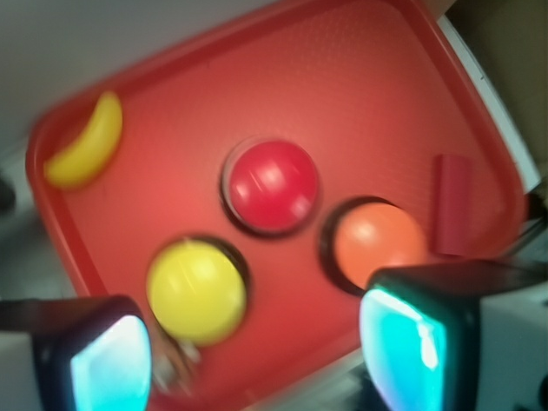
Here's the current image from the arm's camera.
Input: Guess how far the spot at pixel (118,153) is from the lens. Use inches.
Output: Approx. 10.4 inches
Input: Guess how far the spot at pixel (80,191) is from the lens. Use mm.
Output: Approx. 257 millimeters
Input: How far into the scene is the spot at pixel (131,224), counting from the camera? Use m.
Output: Approx. 0.260 meters
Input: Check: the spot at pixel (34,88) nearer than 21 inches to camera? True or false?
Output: True
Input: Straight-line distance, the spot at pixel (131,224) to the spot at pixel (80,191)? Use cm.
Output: Approx. 5.9 centimeters
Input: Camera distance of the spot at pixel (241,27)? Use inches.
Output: Approx. 10.7 inches
